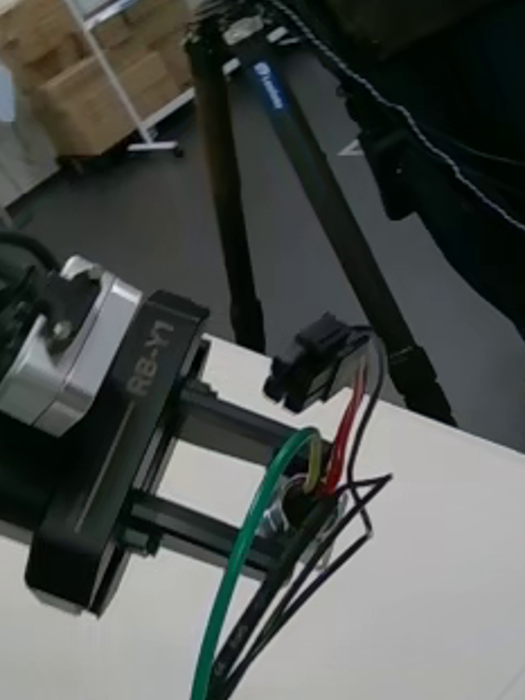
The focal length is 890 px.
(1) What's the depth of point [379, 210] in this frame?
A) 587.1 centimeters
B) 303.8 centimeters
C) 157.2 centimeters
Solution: B) 303.8 centimeters
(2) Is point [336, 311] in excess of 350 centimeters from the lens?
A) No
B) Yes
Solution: A) No
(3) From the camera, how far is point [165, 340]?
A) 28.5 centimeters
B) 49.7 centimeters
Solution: A) 28.5 centimeters
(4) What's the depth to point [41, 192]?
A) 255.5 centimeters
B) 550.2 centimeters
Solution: B) 550.2 centimeters
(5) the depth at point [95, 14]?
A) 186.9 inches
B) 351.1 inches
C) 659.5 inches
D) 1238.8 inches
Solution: A) 186.9 inches
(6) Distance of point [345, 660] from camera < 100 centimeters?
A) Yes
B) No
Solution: A) Yes
